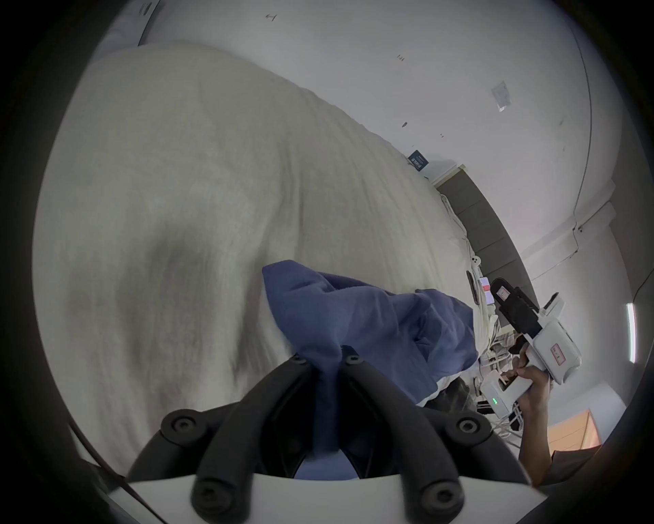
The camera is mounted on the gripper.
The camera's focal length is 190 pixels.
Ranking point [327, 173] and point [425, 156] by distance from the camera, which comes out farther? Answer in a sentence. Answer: It would be point [425, 156].
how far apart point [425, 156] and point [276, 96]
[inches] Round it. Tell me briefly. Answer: approx 47 inches
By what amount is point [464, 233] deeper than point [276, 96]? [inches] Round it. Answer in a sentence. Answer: The gap is 26 inches.
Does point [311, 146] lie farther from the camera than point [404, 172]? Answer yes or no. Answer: no
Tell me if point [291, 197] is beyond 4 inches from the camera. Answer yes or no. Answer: yes
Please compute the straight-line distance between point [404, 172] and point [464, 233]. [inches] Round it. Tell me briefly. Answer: Around 24 inches.
